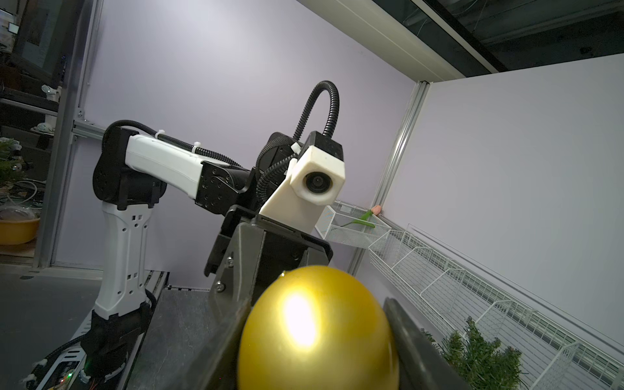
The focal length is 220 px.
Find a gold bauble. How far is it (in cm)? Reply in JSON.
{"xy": [317, 340], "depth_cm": 6.5}
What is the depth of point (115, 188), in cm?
34.6
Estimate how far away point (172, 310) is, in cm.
62.4
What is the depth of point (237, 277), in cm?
13.5
